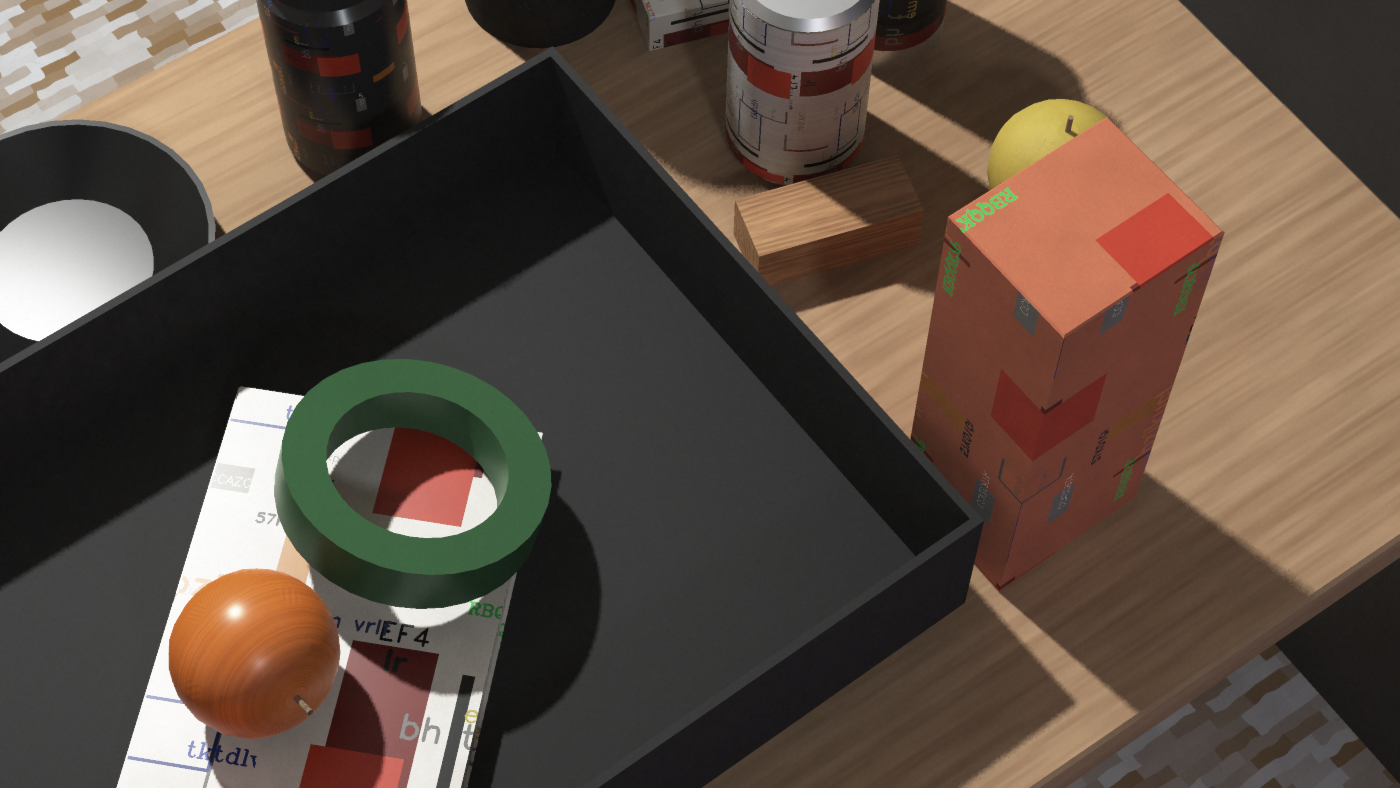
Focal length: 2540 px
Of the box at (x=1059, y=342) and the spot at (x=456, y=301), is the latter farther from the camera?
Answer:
Yes
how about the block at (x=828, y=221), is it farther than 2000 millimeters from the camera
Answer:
No
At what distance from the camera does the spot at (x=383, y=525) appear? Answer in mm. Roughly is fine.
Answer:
The depth is 1078 millimeters.
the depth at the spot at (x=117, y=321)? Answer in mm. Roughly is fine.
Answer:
I'd say 1077 millimeters.
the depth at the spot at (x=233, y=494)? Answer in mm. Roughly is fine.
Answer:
About 1085 millimeters from the camera.
